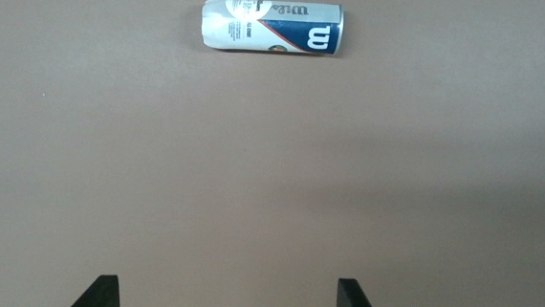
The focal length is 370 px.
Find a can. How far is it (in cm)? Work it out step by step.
Pixel: (305, 28)
Edges: (202, 22), (342, 30)
Span in pixels = √((342 − 202)² + (30 − 22)²) = 140 px
Real span ≈ 21.1 cm
Depth = focal length × real span ÷ span in pixels = 370 × 21.1 ÷ 140 = 55.8 cm
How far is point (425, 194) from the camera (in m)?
0.665
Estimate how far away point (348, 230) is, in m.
0.682
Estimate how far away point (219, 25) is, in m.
0.557
